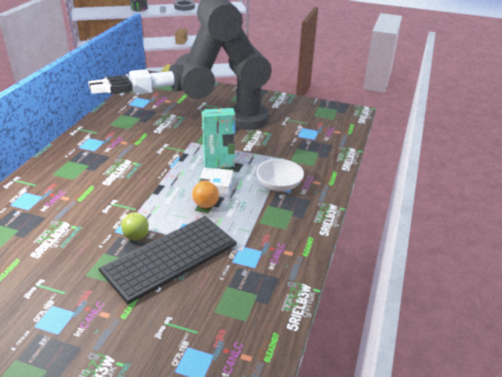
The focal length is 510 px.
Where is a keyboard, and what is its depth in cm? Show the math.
Position in the image: (165, 258)
Opposite edges: (112, 287), (219, 228)
Apparent size = √((219 - 112)² + (287 - 228)²) = 122 px
Real size ≈ 29.7 cm
Distance = focal length × real size / apparent size = 510 × 29.7 / 122 = 124.2 cm
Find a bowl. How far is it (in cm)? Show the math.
Position in the image: (279, 174)
Opposite edges: (257, 175), (303, 175)
Apparent size = 303 - 257 = 46 px
Real size ≈ 13.0 cm
Distance = focal length × real size / apparent size = 510 × 13.0 / 46 = 144.1 cm
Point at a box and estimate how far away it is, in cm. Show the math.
Position in the image: (219, 137)
Opposite edges: (203, 138), (234, 138)
Apparent size = 234 - 203 = 31 px
Real size ≈ 8.8 cm
Distance = focal length × real size / apparent size = 510 × 8.8 / 31 = 144.8 cm
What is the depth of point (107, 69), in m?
1.852
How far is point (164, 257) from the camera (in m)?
1.196
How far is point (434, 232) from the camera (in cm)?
237.3
